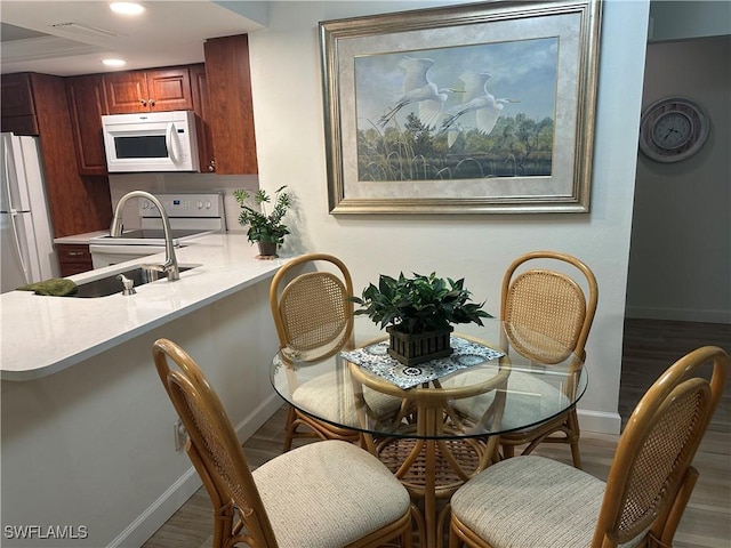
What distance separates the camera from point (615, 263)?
2383 millimetres

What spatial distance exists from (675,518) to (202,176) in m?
3.68

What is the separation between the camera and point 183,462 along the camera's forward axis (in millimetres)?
2119

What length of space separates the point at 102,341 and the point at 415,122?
5.73ft

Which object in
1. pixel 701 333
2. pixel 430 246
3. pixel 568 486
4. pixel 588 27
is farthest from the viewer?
pixel 701 333

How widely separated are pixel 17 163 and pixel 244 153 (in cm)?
180

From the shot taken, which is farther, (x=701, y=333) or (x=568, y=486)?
(x=701, y=333)

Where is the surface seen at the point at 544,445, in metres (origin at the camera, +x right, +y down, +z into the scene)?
(0.89, 0.86, 2.49)

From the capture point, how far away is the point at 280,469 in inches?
58.4

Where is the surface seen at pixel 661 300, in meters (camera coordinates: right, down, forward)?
(2.57, 0.23, 4.32)

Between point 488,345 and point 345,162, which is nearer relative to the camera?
point 488,345

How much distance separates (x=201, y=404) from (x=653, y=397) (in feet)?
2.86

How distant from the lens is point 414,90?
2.49 m

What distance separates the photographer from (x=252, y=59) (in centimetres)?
276

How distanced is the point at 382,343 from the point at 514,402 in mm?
561

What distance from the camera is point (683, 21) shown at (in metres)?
3.01

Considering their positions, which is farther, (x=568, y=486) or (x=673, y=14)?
(x=673, y=14)

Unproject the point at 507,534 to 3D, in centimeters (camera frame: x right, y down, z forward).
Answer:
(35, 64, 123)

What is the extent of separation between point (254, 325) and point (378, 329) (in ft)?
2.84

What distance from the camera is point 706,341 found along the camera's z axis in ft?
12.3

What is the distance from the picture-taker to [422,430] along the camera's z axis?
1.41 m

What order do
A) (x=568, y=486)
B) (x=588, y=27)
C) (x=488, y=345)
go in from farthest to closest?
(x=588, y=27), (x=488, y=345), (x=568, y=486)

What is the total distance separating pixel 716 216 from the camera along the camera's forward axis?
404 cm
